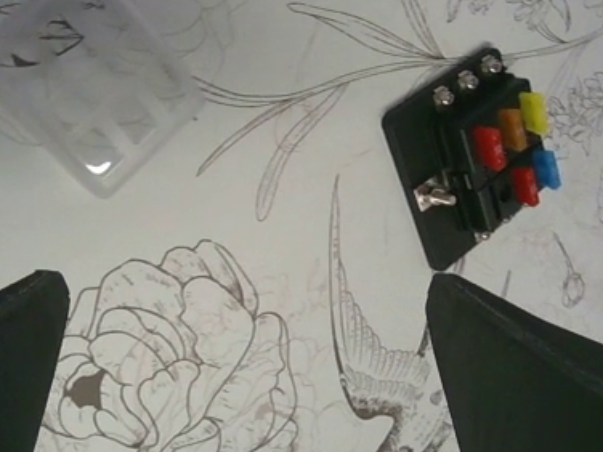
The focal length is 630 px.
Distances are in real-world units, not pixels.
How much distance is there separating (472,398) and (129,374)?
15.2cm

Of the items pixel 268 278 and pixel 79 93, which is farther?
pixel 268 278

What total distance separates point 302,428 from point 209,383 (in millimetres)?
58

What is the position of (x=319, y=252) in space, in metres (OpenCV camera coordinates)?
(0.007, 0.011, 0.273)

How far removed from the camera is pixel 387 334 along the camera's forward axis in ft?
1.00

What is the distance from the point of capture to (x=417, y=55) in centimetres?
27.5

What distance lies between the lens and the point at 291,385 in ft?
0.93

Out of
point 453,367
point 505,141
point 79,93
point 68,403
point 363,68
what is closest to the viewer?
point 453,367

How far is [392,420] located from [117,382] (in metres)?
0.15

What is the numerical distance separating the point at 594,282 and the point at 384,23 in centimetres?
22.4

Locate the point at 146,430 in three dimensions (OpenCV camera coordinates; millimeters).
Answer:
(-62, 82, 248)

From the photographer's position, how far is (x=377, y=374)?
310 millimetres

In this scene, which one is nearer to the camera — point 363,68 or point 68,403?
point 68,403

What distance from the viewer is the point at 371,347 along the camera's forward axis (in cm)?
30.3

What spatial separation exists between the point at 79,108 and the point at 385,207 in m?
0.14

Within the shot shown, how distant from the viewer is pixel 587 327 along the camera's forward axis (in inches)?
15.69

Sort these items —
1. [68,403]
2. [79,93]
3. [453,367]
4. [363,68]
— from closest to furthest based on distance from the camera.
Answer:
[453,367]
[79,93]
[68,403]
[363,68]

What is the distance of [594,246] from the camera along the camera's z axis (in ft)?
1.25

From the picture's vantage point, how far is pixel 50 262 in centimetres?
21.0

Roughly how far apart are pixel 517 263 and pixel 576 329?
79mm

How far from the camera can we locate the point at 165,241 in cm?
23.2

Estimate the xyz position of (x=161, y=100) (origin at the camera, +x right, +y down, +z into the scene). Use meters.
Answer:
(-0.050, -0.044, 0.218)
